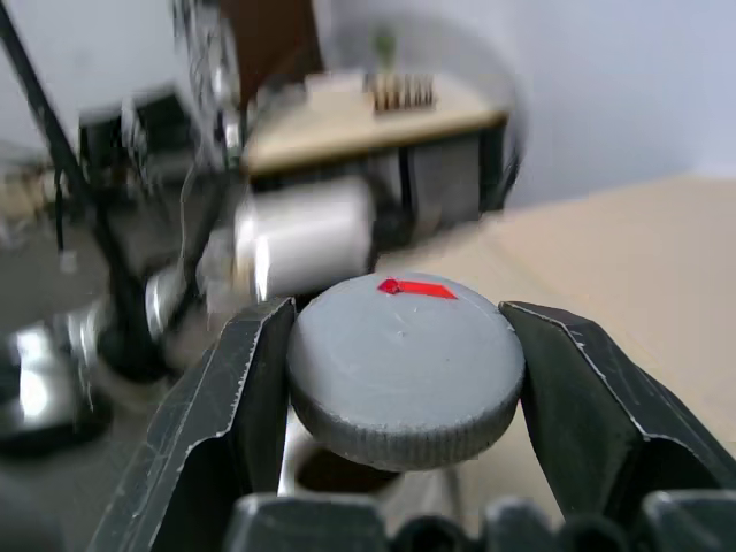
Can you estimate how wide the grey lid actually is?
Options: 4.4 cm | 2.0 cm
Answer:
4.4 cm
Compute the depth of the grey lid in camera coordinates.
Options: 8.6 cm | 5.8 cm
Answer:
8.6 cm
